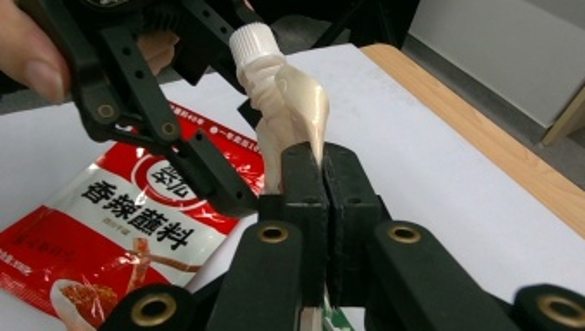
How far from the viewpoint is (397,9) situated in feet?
4.675

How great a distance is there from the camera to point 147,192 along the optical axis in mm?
341

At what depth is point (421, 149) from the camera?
0.424 meters

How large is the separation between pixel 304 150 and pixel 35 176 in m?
0.345

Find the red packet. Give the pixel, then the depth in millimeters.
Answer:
(114, 237), 296 millimeters

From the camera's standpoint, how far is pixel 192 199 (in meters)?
0.343

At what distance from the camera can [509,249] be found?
1.134 feet

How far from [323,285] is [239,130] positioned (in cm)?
34.9

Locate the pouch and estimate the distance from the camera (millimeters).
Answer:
(289, 107), 121 millimeters

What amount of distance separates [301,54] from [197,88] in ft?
0.537

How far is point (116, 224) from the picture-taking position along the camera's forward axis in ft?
1.006

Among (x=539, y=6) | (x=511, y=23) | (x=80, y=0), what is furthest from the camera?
(x=511, y=23)

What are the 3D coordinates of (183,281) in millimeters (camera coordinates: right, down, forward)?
(-82, 88, 285)

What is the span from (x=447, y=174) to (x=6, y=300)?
0.405 meters

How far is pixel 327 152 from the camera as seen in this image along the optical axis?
104mm

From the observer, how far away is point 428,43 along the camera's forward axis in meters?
1.652

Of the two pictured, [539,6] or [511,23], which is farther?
[511,23]

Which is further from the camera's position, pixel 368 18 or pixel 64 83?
pixel 368 18

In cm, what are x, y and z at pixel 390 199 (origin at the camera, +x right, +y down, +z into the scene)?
(9.6, 3.3, 37.2)
